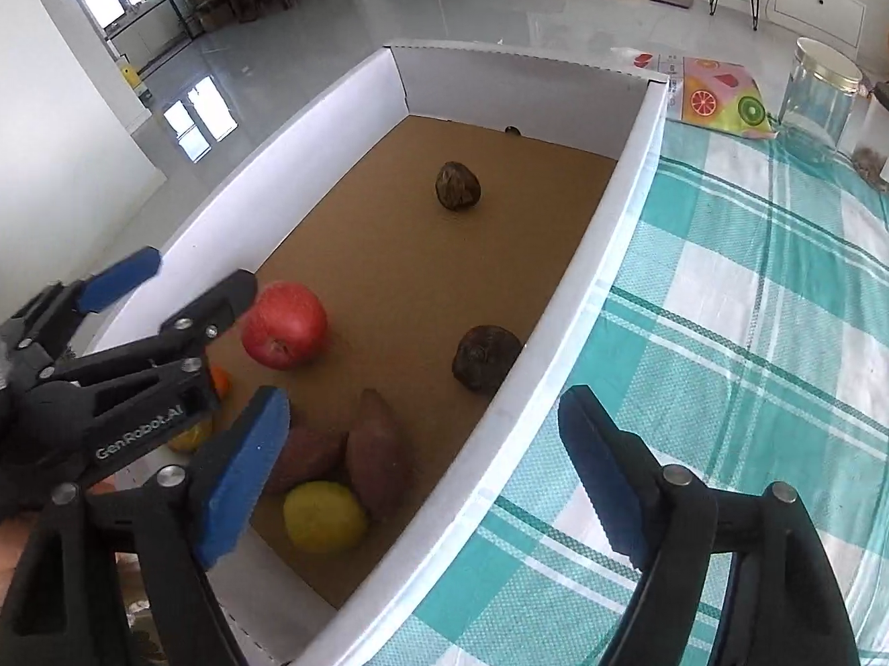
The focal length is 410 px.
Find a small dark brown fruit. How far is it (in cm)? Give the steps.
Pixel: (487, 351)
Edges: (466, 387), (502, 327)
Size in the image = sqrt((502 - 466)^2 + (387 - 327)^2) = 70 px
Physical size: about 4.4 cm
Depth = focal length * physical size / size in the image = 410 * 4.4 / 70 = 25.8 cm
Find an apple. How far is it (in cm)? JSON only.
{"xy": [286, 326], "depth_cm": 28.4}
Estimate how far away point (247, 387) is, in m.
0.314
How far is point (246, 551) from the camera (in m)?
0.216
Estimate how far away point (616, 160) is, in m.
0.355
